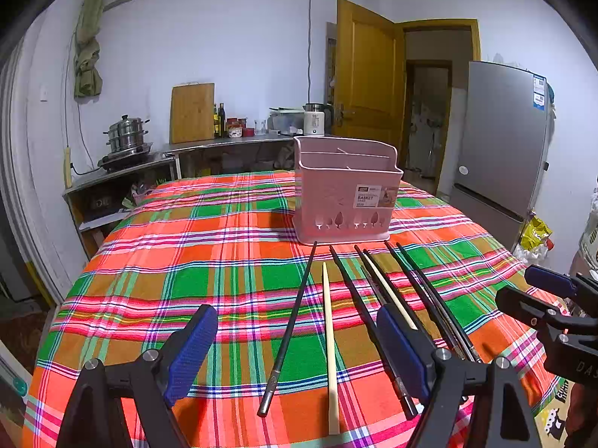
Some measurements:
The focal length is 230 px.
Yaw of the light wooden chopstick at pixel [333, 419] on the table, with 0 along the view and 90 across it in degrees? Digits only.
3
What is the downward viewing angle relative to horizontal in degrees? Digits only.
29
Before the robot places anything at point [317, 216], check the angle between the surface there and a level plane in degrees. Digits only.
89
